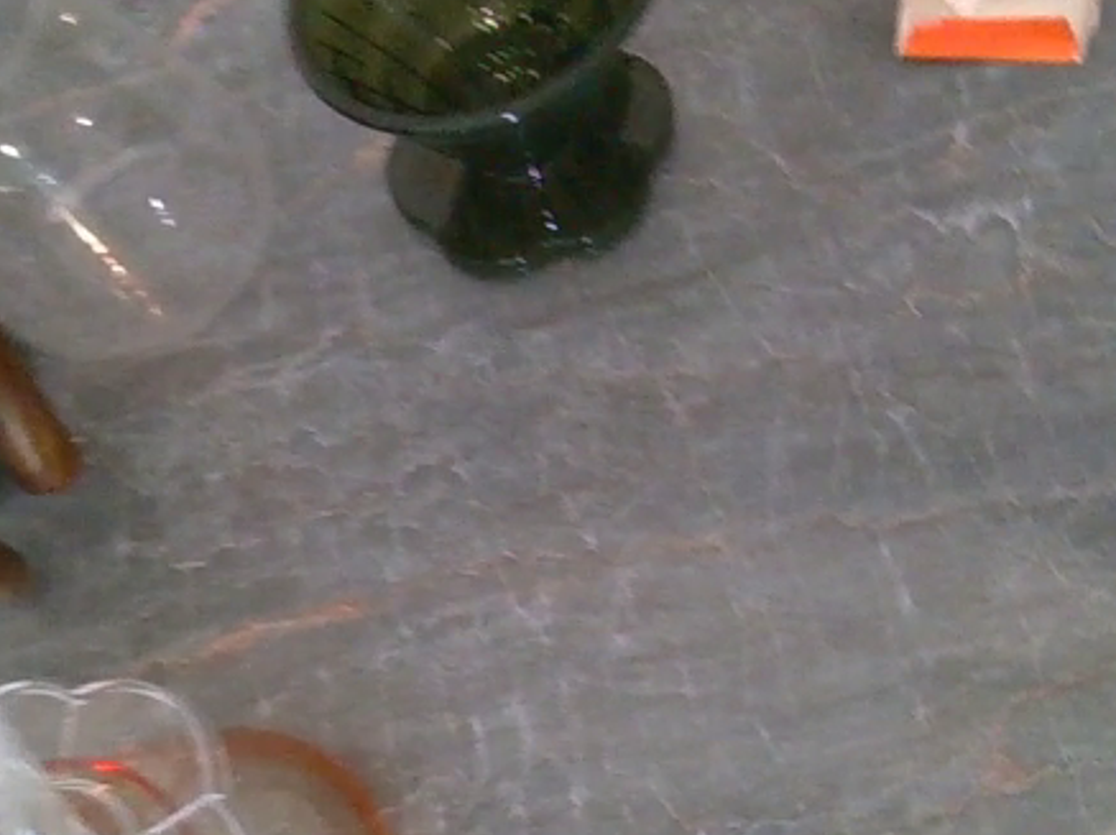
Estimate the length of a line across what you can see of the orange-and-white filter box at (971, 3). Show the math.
Actual size ~ 5.7 cm
Edges: (900, 3), (1099, 3)
Size in the image = 1099 - 900 = 199 px
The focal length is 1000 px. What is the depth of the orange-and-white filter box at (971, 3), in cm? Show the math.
Depth = focal length * actual size / size in the image = 1000 * 5.7 / 199 = 28.6 cm
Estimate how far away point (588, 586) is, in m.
0.295
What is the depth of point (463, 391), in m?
0.323
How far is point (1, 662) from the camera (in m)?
0.336
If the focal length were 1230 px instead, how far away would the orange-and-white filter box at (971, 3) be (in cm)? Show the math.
Depth = focal length * actual size / size in the image = 1230 * 5.7 / 199 = 35.2 cm
